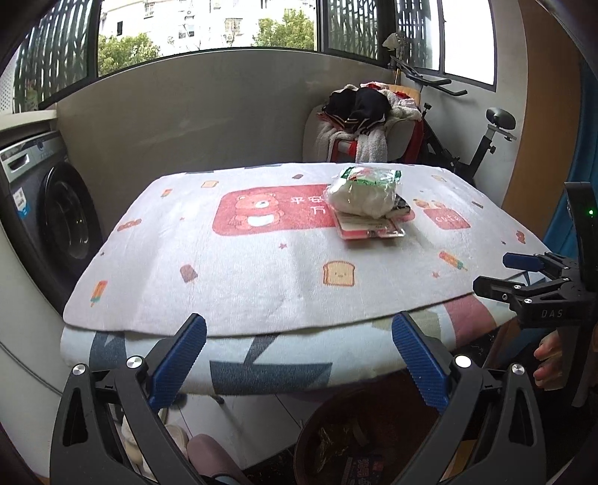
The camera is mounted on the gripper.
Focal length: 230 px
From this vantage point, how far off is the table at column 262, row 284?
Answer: 10.8 in from the camera.
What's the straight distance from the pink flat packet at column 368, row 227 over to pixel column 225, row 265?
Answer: 8.6 in
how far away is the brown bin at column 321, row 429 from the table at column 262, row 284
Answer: ~11.5 in
